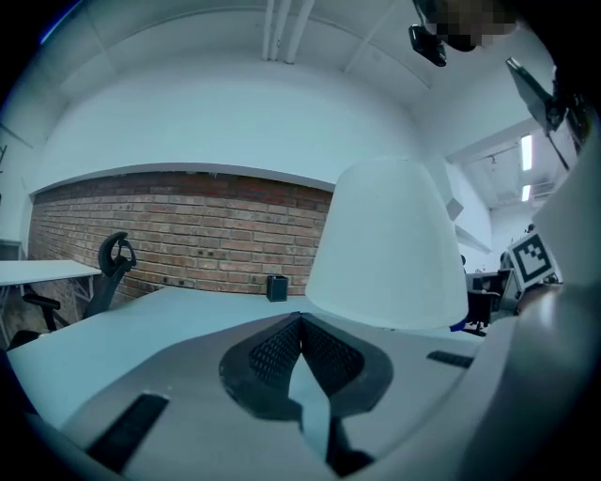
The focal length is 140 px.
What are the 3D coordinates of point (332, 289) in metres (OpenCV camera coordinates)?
(0.033, 0.046, 0.131)

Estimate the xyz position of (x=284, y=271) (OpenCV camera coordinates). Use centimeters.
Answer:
(-9.0, 17.6, 82.1)

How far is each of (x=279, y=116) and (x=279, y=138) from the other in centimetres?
20.0

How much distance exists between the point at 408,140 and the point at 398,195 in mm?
1811

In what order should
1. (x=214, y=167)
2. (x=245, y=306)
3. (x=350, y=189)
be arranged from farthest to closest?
(x=214, y=167) → (x=245, y=306) → (x=350, y=189)

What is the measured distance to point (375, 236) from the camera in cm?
12.0

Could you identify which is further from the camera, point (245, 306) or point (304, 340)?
point (245, 306)

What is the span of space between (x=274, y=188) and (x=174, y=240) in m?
0.682

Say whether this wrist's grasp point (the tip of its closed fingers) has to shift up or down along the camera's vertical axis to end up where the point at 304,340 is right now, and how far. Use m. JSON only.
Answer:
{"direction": "down", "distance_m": 0.024}

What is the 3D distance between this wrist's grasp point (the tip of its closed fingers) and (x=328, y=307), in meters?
0.029

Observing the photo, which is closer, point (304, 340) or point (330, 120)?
point (304, 340)

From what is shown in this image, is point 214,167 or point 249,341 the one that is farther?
point 214,167

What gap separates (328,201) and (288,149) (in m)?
0.417

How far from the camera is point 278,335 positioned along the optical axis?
77mm

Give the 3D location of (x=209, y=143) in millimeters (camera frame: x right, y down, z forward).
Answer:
(-503, -558, 622)

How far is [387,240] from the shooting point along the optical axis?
0.112m

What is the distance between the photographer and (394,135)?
3.439 ft

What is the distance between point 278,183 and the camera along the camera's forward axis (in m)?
0.850

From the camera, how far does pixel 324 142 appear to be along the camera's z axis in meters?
0.813

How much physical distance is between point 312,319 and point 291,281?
75.4 cm

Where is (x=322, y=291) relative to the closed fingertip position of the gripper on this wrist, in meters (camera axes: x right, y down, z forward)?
(0.016, -0.002, 0.031)

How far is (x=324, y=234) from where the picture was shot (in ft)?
0.582

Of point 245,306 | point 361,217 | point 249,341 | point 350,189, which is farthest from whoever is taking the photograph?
point 245,306

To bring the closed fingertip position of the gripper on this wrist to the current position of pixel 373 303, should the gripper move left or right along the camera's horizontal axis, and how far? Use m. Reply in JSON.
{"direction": "right", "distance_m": 0.052}

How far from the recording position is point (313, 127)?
2.632 ft

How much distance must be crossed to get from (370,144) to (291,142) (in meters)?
0.668

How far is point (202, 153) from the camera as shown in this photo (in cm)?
61.0
